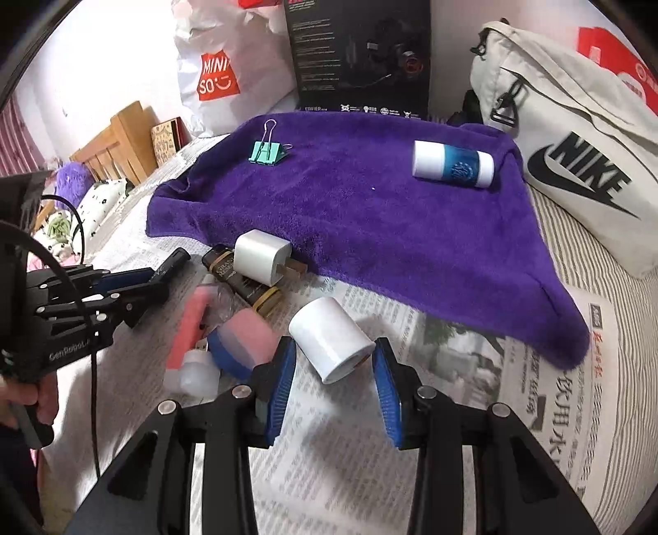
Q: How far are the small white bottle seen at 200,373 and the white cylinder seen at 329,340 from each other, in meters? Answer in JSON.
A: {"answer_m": 0.076}
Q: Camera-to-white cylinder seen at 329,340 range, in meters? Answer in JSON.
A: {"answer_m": 0.104}
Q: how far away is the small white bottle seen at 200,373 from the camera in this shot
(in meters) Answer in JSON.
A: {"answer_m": 0.116}
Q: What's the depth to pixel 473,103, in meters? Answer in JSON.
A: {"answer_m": 0.279}
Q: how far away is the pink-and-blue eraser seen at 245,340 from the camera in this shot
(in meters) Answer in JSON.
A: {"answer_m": 0.128}
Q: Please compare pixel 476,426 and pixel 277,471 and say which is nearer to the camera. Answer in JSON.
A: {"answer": "pixel 476,426"}
